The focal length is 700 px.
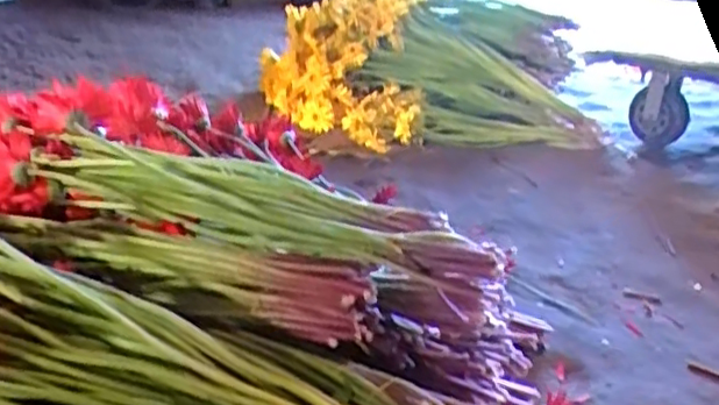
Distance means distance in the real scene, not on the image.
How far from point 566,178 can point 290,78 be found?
27.61 inches

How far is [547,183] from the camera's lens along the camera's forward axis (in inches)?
57.88

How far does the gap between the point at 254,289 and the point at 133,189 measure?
0.22 metres

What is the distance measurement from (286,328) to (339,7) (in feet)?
4.39

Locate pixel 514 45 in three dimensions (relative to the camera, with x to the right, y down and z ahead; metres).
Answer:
(0.397, -0.400, 1.800)

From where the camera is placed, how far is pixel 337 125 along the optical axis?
5.511 ft

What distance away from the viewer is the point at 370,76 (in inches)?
70.88

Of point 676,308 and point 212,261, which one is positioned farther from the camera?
point 676,308

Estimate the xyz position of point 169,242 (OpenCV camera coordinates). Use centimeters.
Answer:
(-18.3, 3.9, 67.7)

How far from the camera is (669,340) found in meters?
0.96

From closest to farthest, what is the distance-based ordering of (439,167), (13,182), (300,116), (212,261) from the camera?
(212,261)
(13,182)
(439,167)
(300,116)

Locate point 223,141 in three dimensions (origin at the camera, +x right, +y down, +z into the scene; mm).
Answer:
(-209, -94, 1086)

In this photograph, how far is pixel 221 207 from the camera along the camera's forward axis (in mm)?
688

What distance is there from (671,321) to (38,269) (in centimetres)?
83.0

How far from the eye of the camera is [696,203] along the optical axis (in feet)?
4.55

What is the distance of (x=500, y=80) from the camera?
6.068 ft

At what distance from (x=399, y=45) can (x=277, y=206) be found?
1210 mm

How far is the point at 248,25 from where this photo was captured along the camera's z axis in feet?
8.10

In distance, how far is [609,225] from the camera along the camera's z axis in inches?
50.72

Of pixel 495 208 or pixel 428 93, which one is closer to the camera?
pixel 495 208

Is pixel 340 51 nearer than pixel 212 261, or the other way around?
pixel 212 261

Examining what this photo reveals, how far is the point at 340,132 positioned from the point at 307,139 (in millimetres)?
97

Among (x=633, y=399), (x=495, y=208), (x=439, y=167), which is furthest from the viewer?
(x=439, y=167)
